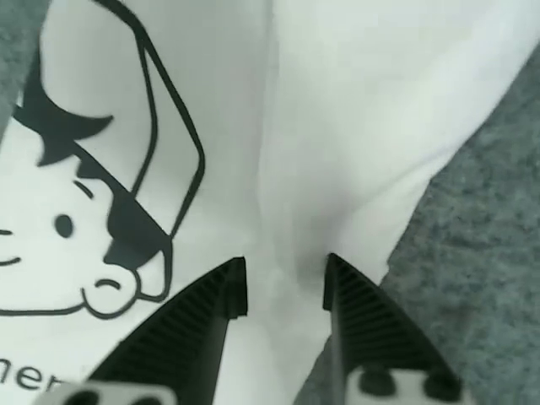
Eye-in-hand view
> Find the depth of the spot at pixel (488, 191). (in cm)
14.1 cm
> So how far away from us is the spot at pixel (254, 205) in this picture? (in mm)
150 mm
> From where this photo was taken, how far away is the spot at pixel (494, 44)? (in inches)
5.0 in
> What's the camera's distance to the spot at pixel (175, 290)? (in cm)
16.2 cm
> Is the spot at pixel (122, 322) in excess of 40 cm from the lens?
No
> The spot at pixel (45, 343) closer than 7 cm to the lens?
No
